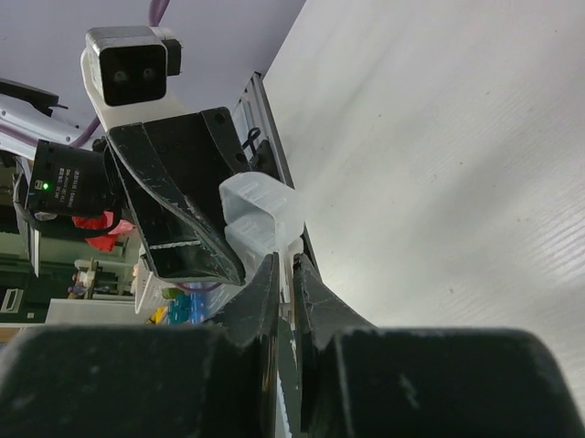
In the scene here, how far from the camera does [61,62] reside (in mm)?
658

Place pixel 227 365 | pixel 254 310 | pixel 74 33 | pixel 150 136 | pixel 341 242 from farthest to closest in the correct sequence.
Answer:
pixel 74 33, pixel 341 242, pixel 150 136, pixel 254 310, pixel 227 365

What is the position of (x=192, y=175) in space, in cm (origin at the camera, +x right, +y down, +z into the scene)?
(-6.8, -3.0, 24.2)

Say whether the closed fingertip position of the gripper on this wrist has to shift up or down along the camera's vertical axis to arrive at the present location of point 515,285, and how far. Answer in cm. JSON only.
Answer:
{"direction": "down", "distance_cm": 3.0}

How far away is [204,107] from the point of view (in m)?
0.810

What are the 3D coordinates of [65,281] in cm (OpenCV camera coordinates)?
(-256.2, 69.3, 399.1)

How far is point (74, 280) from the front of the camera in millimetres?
4039

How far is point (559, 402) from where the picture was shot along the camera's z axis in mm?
30

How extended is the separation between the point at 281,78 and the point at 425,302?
0.488 m

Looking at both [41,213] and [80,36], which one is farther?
[80,36]

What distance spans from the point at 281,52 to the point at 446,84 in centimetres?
41.4

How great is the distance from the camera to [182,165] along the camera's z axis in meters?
0.238

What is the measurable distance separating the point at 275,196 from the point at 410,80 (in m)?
0.280

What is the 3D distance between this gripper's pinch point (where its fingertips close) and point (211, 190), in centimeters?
11.6

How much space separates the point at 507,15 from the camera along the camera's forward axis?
297mm

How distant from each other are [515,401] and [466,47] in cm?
37.2

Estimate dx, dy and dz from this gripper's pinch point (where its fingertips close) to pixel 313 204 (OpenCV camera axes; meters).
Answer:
(0.031, -0.038, 0.341)

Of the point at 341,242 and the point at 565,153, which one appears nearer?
the point at 565,153

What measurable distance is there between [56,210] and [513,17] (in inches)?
15.48

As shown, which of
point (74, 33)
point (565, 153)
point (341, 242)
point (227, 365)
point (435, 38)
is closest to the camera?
point (227, 365)

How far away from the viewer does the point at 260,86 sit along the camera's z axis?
2.383 ft

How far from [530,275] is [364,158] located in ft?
0.722

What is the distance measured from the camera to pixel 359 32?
1.543 ft

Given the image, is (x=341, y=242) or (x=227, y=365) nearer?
(x=227, y=365)

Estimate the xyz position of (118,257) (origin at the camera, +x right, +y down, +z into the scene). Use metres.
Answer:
(-2.206, 0.477, 4.502)

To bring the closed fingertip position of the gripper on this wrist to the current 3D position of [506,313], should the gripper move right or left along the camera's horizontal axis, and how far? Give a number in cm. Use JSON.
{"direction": "right", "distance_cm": 15.8}

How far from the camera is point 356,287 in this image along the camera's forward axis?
391mm
